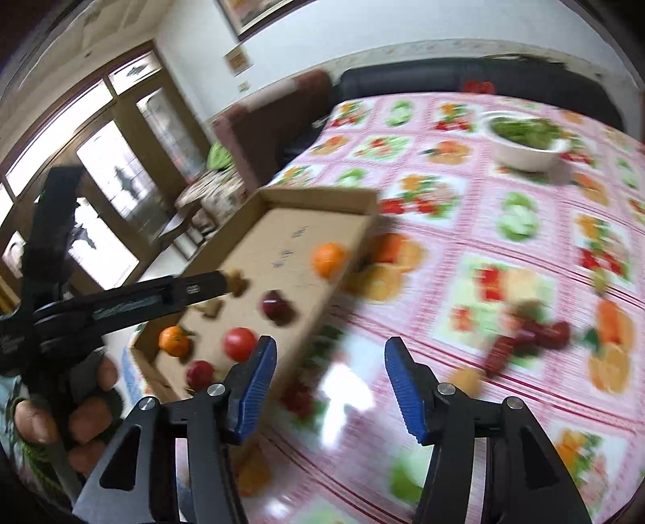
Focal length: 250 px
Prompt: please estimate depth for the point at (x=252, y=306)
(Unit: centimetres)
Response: Roughly 25.4 cm.

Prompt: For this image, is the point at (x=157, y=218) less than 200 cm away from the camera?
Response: no

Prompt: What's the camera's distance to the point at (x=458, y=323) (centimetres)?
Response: I'd estimate 17.6 cm.

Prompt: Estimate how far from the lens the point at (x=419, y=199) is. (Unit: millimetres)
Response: That's 282 mm.

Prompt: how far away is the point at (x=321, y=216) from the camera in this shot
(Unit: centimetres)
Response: About 31.8 cm from the camera.

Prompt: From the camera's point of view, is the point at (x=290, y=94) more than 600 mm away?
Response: yes

